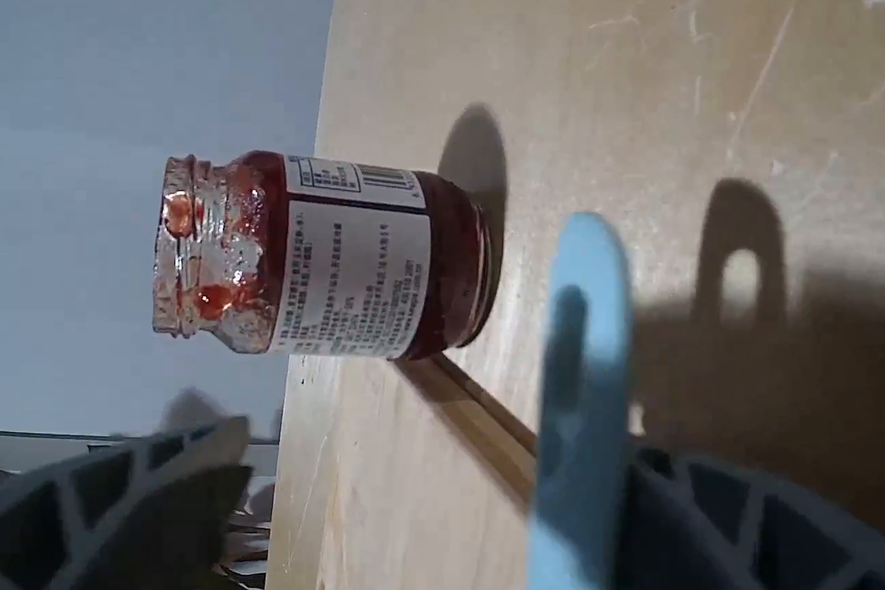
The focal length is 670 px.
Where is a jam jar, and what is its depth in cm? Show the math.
Position in the image: (278, 252)
Opposite edges: (156, 248), (491, 260)
Apparent size = √((491 - 156)² + (260 - 248)²) = 335 px
Real size ≈ 8.9 cm
Distance from the camera = focal length × real size / apparent size = 670 × 8.9 / 335 = 17.8 cm
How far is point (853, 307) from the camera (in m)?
0.09
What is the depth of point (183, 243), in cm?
16.4
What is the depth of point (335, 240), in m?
0.17
